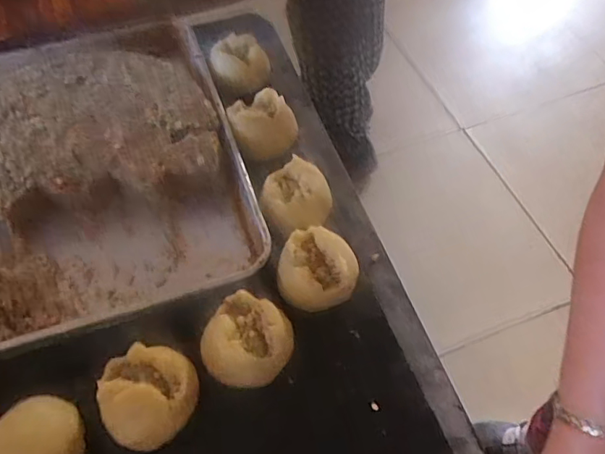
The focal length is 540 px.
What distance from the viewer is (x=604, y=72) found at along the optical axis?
5.936 ft

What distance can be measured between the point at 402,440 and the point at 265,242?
0.208 m

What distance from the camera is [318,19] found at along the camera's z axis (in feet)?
4.055

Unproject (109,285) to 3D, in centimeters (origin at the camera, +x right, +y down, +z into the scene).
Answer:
(-18.8, 5.7, 53.8)

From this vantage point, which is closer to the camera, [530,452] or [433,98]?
[530,452]

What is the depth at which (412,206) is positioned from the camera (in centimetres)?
167.4

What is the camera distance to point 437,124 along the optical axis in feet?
5.214

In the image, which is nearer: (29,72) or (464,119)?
(29,72)

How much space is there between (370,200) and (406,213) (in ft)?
0.482

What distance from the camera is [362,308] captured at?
1.742 ft

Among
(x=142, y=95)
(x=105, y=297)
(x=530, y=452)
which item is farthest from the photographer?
(x=530, y=452)

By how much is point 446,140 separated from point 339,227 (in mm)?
1148

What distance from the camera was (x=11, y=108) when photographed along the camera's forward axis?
602 mm

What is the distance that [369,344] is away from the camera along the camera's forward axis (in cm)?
49.5

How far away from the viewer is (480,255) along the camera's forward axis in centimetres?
177.2

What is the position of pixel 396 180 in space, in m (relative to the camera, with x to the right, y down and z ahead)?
(0.283, -0.139, 1.612)

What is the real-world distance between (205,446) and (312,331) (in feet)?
0.437

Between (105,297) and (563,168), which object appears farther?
(563,168)

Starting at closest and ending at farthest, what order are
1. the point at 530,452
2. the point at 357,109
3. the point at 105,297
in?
the point at 105,297 < the point at 530,452 < the point at 357,109

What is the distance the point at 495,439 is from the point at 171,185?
0.902 m

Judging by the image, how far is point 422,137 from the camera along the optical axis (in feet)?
5.184

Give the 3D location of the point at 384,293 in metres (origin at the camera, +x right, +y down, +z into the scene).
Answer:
(0.082, 0.066, 0.540)

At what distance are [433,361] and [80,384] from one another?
33.7cm
